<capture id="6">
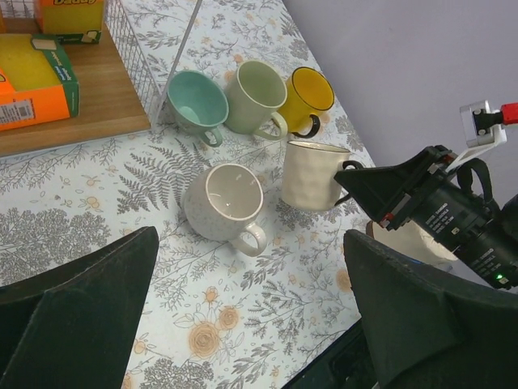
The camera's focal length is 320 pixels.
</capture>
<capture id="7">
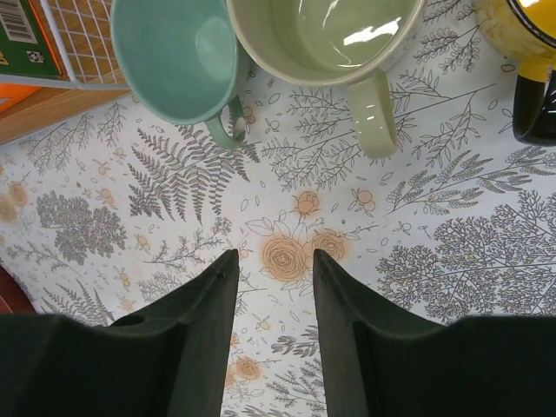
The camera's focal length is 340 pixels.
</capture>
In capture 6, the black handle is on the right.
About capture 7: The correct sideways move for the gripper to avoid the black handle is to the left.
